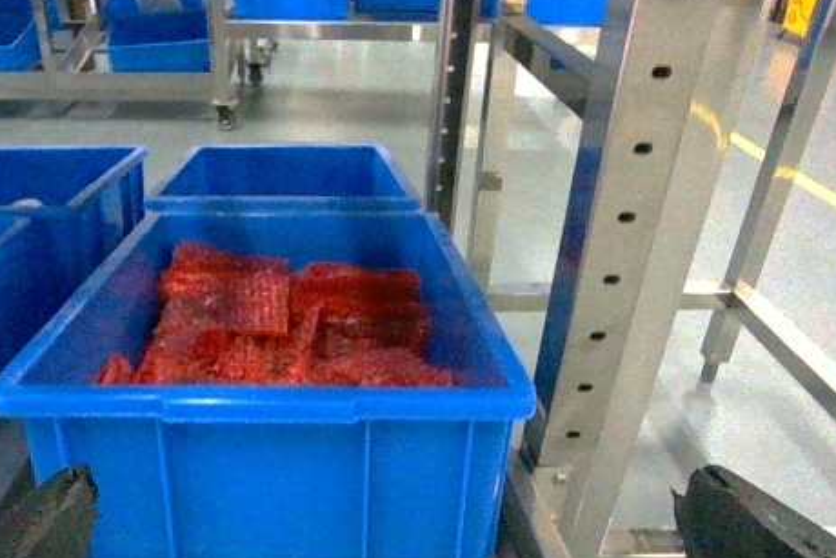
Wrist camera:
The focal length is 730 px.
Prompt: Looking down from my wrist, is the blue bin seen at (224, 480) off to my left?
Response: Yes.

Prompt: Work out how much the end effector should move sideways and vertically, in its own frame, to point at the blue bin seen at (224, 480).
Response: 7.4 cm left, 26.3 cm down.

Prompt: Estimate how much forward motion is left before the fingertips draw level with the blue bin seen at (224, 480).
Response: 29.0 cm.

